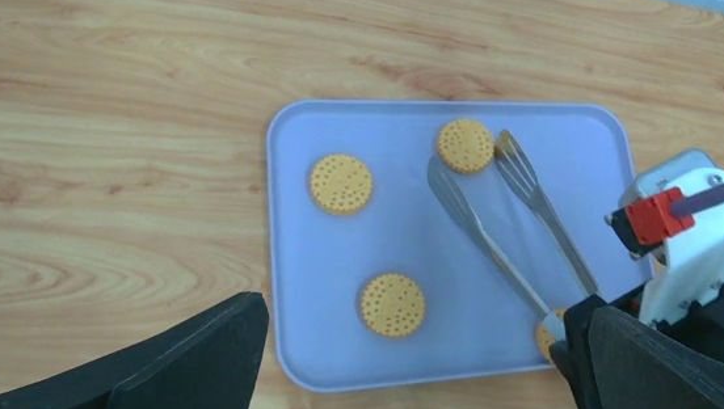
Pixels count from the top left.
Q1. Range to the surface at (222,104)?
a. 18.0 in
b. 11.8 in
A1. a

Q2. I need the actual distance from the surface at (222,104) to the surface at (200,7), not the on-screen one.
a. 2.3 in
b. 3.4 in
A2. b

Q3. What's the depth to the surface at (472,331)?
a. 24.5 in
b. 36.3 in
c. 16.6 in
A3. c

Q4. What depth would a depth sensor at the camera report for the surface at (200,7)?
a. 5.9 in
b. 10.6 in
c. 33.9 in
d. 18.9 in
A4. d

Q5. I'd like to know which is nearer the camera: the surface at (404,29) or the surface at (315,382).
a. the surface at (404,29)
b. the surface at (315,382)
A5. b

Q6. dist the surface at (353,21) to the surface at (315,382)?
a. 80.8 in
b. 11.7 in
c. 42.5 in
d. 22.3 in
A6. b

